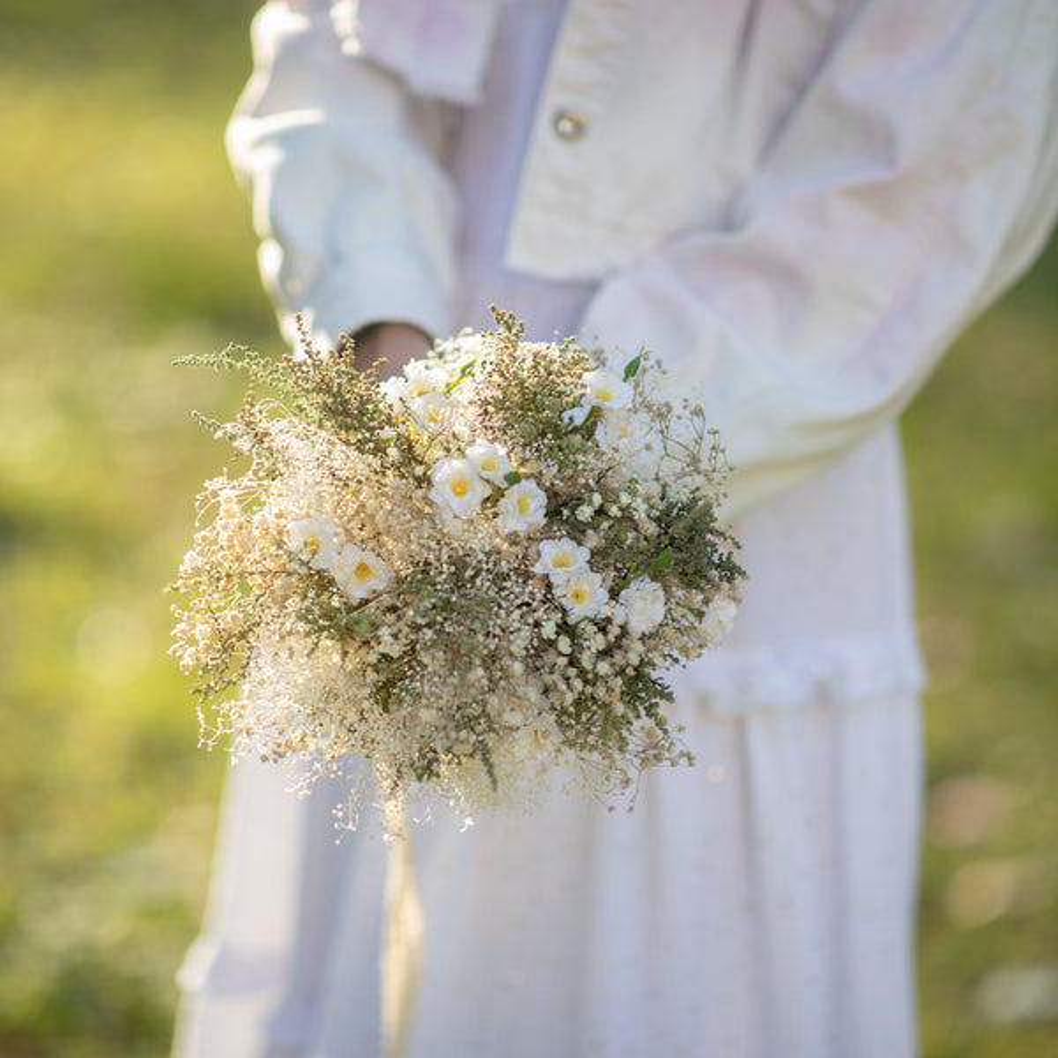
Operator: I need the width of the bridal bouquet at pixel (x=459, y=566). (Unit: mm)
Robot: 250 millimetres
